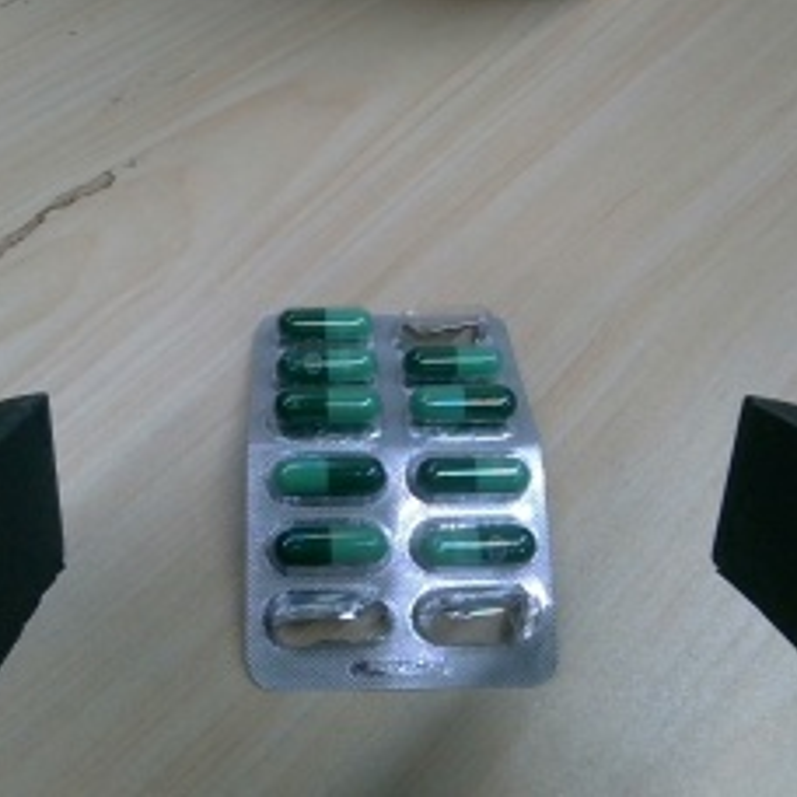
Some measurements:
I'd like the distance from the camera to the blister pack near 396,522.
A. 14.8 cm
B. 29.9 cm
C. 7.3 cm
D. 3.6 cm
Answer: A
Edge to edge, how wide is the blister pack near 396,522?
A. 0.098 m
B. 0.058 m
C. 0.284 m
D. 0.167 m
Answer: B
